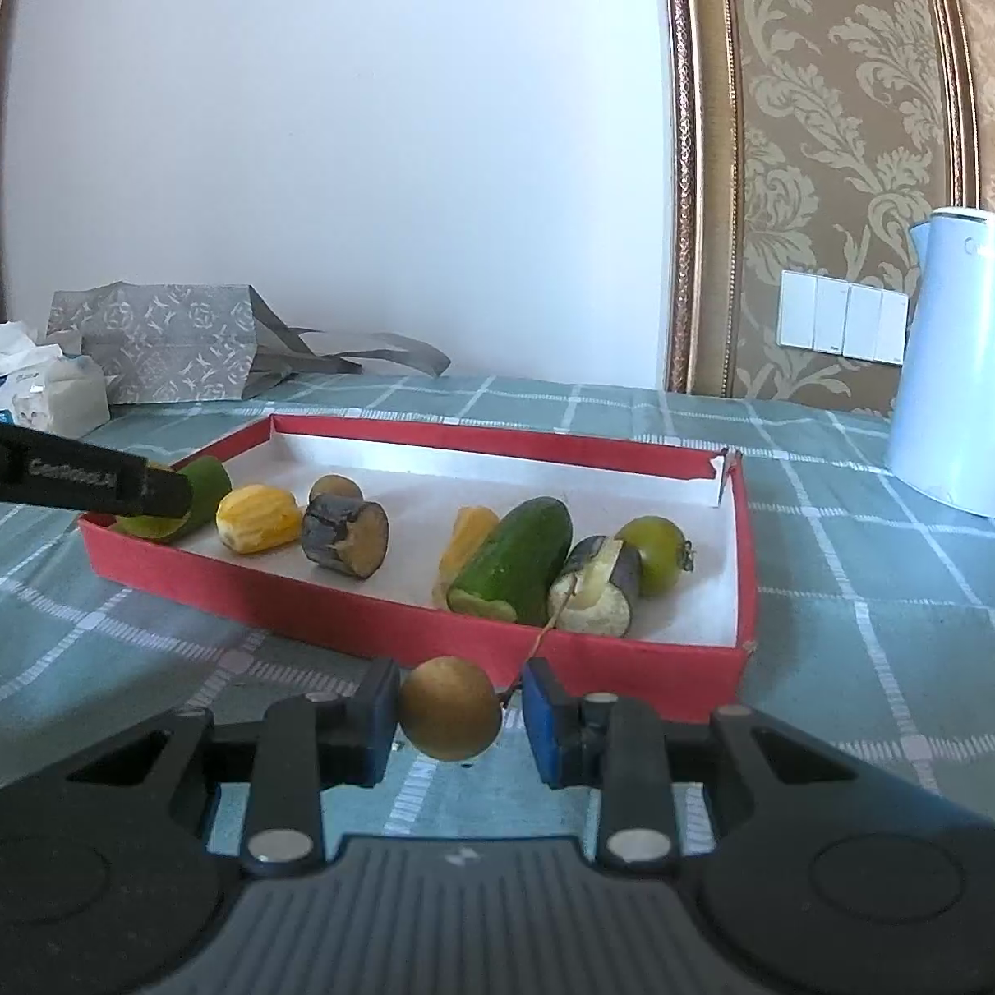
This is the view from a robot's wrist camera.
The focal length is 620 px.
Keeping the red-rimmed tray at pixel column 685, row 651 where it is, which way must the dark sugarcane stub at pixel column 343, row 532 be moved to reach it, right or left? right
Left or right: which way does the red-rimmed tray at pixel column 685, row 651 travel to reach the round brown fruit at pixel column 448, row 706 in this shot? left
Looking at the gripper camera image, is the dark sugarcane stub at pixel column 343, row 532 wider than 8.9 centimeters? No
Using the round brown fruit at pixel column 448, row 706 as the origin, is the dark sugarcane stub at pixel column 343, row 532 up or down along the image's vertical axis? up
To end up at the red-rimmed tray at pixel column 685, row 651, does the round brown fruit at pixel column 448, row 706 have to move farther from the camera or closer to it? farther
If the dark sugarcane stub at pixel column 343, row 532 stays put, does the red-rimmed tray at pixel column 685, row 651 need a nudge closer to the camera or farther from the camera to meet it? farther
